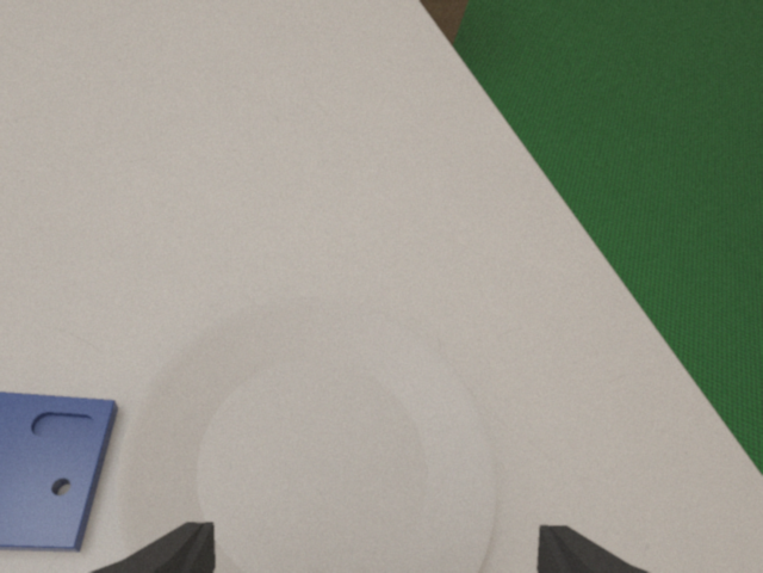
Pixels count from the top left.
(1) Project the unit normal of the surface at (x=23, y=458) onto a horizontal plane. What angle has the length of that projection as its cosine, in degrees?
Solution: 90°
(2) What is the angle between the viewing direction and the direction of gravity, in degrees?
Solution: 36°
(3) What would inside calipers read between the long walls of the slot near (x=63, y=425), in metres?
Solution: 0.01 metres
